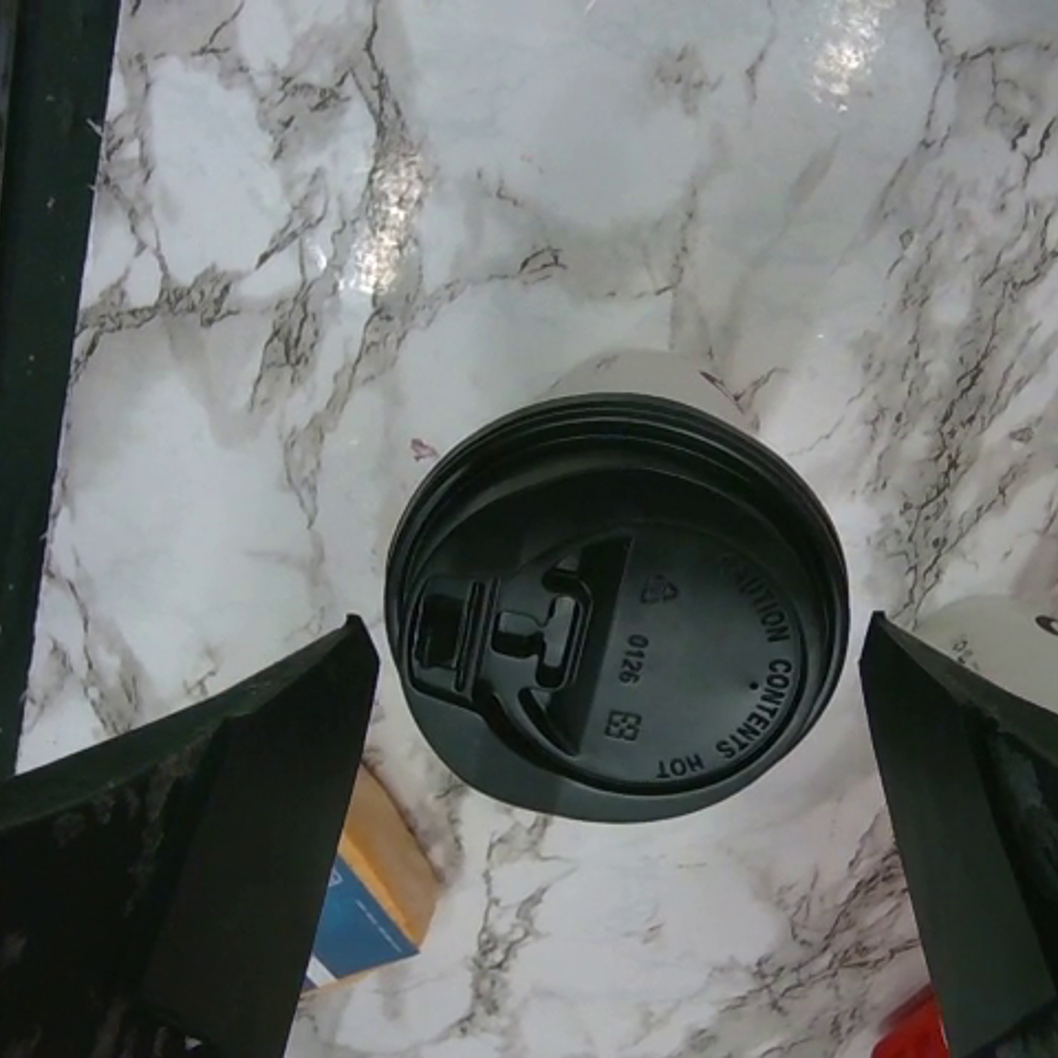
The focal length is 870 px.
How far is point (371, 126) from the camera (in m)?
0.232
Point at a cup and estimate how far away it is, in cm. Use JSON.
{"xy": [1023, 649], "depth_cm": 24.7}
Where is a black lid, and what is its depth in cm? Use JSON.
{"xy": [622, 607], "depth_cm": 15.7}
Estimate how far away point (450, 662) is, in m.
0.158
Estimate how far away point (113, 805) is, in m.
0.078
